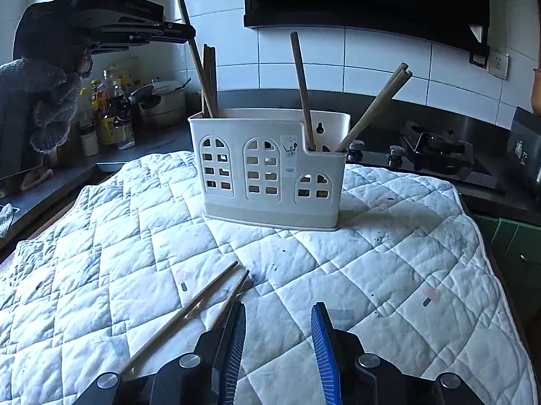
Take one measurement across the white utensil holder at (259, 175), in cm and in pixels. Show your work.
True size: about 15.7 cm
Edge pixels: (262, 225), (270, 108)
Size in the image = sqrt((270 - 262)^2 + (225 - 108)^2) = 117 px
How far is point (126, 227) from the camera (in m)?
0.37
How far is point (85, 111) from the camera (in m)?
0.79
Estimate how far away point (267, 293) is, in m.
0.27
